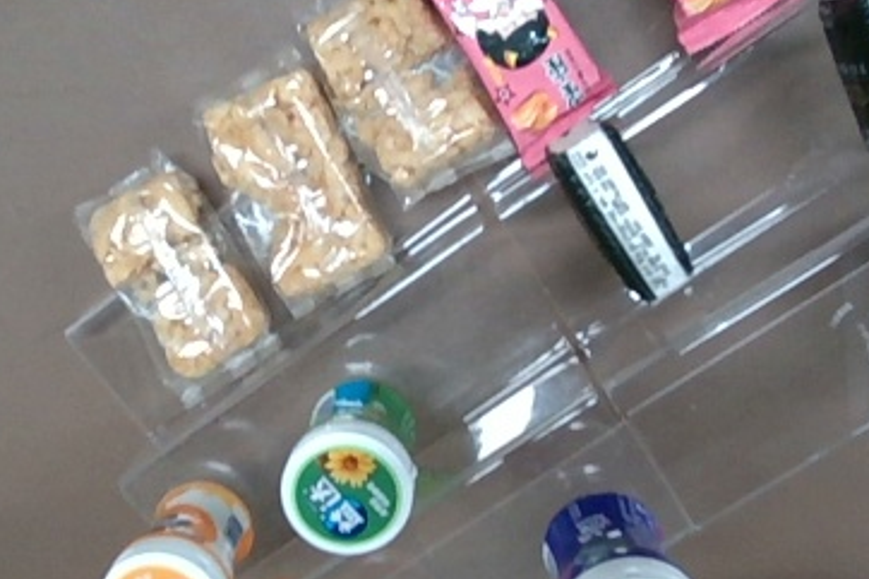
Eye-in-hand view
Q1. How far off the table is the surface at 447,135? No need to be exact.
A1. 2in.

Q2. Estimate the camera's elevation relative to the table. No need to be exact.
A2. 21in.

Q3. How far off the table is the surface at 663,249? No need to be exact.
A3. 6in.

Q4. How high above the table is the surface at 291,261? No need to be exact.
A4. 2in.

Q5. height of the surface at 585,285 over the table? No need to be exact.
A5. 0in.

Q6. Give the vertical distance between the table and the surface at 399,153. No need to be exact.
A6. 2in.

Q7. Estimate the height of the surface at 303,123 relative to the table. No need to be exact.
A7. 2in.

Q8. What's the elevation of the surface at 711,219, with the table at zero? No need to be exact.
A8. 0in.

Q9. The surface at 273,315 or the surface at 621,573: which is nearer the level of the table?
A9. The surface at 273,315.

